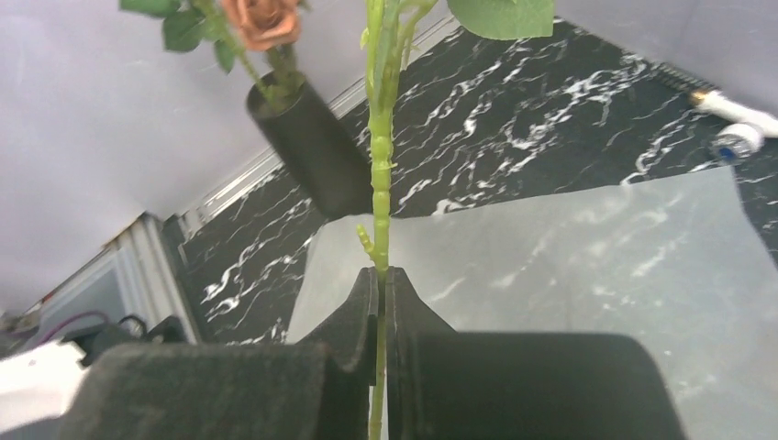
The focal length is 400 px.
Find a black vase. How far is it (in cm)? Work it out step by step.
Pixel: (312, 142)
Opposite edges: (286, 168), (342, 126)
Size in the image = √((342 - 286)² + (168 - 126)²) = 70 px
True size ≈ 8.1 cm
Distance from the camera = focal length × true size / size in the image = 400 × 8.1 / 70 = 46.3 cm
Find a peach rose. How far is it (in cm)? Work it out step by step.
Pixel: (266, 20)
Opposite edges: (235, 25), (299, 25)
Size in the image = 299 - 235 = 64 px
True size ≈ 4.6 cm
Distance from the camera = focal length × true size / size in the image = 400 × 4.6 / 64 = 28.7 cm
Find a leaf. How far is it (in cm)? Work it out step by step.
Pixel: (182, 25)
Opposite edges: (162, 30), (202, 30)
Size in the image = 202 - 162 = 40 px
True size ≈ 3.3 cm
Distance from the camera = focal length × true size / size in the image = 400 × 3.3 / 40 = 33.0 cm
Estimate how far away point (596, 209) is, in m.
0.464
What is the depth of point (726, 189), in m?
0.431
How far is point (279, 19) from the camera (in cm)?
29.2
